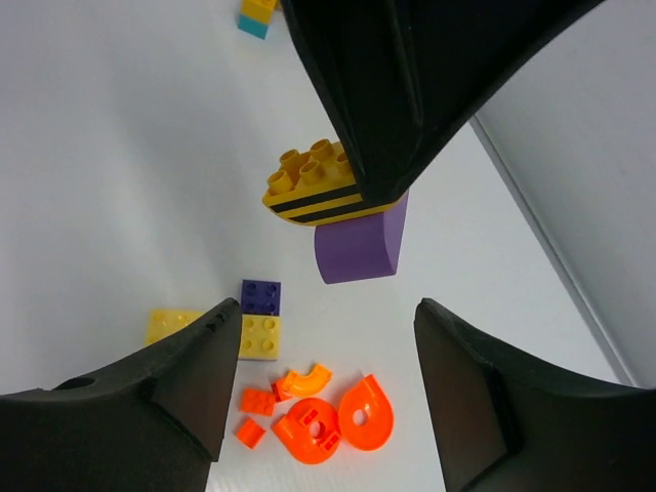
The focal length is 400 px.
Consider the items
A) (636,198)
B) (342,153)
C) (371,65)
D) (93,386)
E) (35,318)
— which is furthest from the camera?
(636,198)

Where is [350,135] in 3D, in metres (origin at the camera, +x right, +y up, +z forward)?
(0.005, 0.034, 0.122)

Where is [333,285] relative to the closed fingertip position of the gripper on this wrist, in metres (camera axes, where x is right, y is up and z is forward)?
(0.002, -0.010, 0.213)

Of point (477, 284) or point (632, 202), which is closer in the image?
point (477, 284)

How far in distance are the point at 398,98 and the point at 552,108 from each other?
49.1 cm

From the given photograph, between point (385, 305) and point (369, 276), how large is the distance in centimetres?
21.9

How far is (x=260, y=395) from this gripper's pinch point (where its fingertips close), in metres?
0.173

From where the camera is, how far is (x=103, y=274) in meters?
0.295

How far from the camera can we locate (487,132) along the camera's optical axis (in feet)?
1.903

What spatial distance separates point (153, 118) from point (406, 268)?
276 millimetres

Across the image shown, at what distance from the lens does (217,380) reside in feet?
0.386

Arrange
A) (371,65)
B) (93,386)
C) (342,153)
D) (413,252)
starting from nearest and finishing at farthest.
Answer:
(93,386)
(371,65)
(342,153)
(413,252)

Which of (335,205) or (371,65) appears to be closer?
(371,65)

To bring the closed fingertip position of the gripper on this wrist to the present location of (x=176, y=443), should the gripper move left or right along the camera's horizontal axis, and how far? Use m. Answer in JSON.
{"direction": "left", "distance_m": 0.032}

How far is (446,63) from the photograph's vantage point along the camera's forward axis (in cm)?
10.3

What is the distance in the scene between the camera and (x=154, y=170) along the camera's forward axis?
13.52 inches

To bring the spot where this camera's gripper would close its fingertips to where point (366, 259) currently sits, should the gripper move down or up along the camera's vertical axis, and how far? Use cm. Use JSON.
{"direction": "up", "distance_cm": 1.9}

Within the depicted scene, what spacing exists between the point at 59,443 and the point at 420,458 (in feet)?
1.080

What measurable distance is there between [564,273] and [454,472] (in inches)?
19.04

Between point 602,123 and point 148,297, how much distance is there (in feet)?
1.681

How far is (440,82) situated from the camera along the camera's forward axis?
0.107 meters

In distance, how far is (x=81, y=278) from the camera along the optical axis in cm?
28.9

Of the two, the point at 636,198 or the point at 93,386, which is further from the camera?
the point at 636,198

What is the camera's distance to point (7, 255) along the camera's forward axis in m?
0.277

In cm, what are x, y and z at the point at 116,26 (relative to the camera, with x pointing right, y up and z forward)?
(-21.2, 21.8, 39.0)

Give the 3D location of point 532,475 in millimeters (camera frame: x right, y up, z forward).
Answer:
(33, -38, 67)

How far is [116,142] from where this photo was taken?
34.1cm
